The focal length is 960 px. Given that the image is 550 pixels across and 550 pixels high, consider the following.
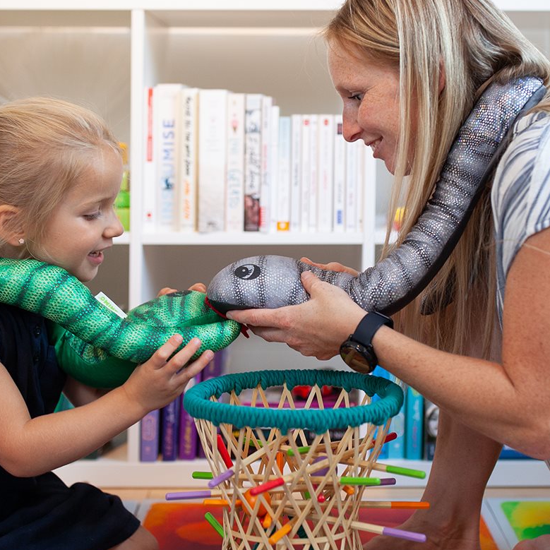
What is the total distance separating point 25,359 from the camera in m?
1.25

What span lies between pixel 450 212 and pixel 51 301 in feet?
1.63

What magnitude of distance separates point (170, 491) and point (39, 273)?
79cm

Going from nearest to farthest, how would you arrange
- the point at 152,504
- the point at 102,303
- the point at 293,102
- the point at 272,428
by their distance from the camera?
the point at 272,428 → the point at 102,303 → the point at 152,504 → the point at 293,102

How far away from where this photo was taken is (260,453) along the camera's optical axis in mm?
1001

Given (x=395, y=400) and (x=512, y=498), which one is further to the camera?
(x=512, y=498)

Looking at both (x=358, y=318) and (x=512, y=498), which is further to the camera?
(x=512, y=498)

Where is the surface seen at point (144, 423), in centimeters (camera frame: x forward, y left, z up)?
(186, 25, -29)

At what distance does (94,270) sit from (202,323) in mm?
197

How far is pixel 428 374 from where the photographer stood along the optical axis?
1013mm

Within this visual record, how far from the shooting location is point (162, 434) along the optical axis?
191cm

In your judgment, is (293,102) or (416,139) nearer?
(416,139)

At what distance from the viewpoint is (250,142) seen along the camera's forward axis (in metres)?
1.85

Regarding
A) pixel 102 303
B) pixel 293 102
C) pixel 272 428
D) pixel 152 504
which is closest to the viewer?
pixel 272 428

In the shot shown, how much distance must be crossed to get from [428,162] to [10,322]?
22.3 inches

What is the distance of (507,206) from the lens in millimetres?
1009

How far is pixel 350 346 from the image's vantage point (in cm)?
106

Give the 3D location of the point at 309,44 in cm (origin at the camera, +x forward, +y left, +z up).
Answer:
(201, -7, 49)

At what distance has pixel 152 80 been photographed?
1.90 metres

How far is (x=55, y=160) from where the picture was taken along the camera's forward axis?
3.96 ft

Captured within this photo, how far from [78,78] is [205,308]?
1076 mm

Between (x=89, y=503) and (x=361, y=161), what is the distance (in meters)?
0.87

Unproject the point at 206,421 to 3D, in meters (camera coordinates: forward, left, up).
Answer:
(1.03, 0.07, -0.16)
